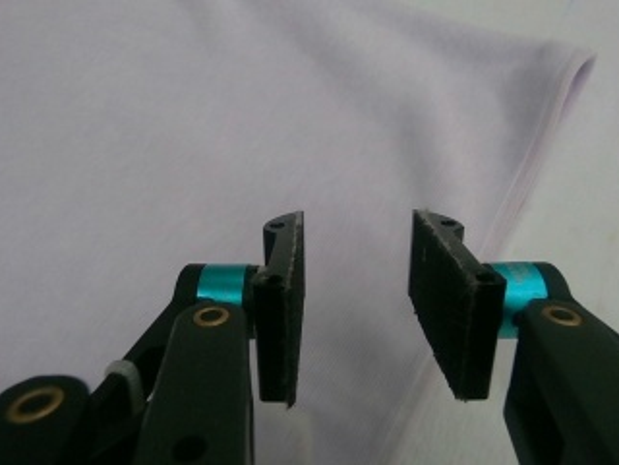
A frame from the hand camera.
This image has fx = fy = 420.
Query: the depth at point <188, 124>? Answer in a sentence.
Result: The depth of point <188, 124> is 20.5 cm.
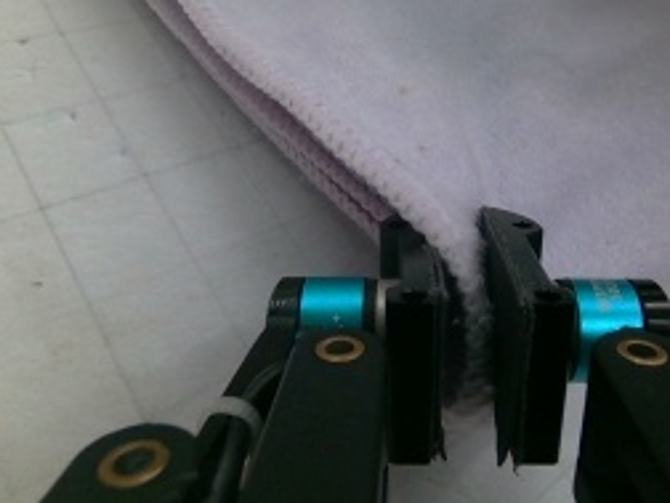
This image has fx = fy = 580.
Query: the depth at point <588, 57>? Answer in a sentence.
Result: The depth of point <588, 57> is 16.5 cm.
